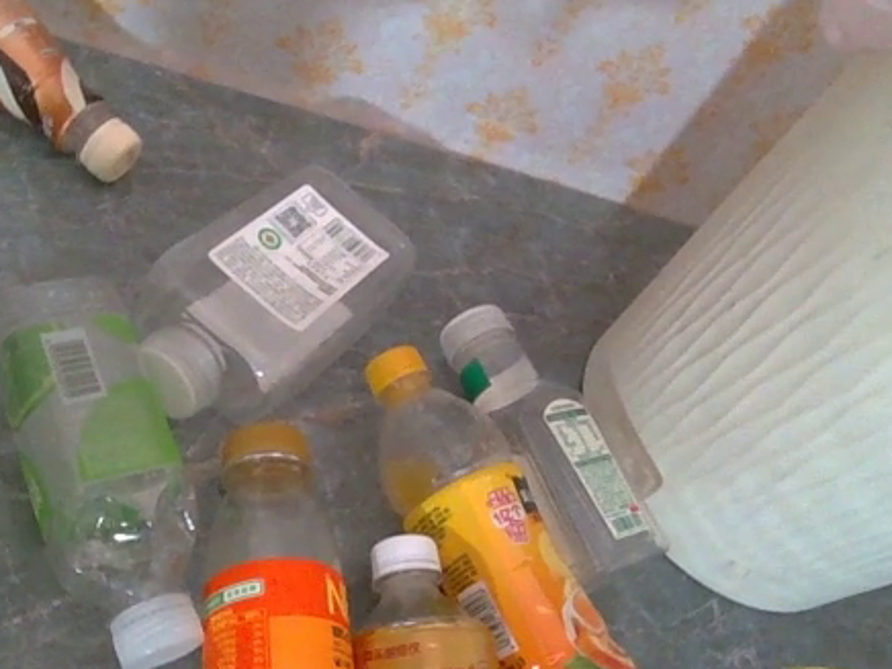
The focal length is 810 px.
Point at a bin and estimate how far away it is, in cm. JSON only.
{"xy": [835, 373], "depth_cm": 36.3}
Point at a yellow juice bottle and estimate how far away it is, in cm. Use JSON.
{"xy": [520, 575], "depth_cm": 35.0}
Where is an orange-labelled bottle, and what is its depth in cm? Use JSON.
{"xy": [275, 639], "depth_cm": 29.0}
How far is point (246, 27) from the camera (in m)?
0.513
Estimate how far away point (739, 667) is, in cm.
44.7
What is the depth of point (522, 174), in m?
0.622
